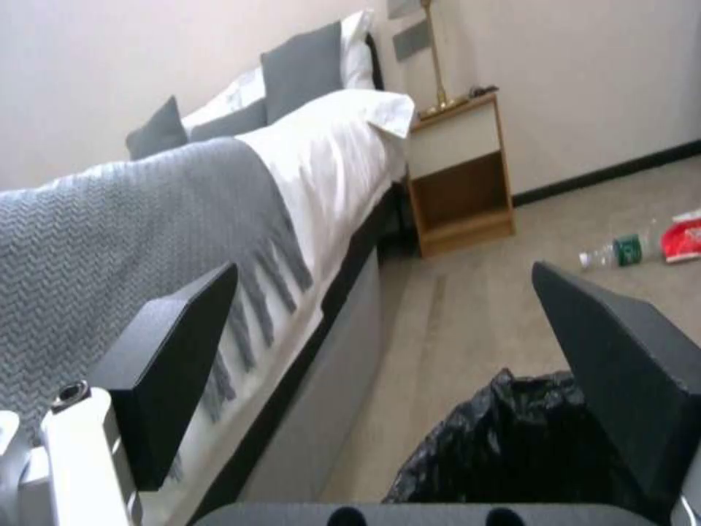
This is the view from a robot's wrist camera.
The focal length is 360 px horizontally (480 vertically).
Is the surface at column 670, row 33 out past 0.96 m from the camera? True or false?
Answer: True.
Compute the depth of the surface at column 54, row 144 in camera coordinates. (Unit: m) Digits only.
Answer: 2.373
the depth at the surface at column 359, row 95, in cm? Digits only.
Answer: 129.8
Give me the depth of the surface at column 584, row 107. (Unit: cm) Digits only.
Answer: 155.6
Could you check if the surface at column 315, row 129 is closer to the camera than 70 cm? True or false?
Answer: False.
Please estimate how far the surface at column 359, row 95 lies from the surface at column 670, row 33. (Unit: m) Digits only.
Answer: 1.256
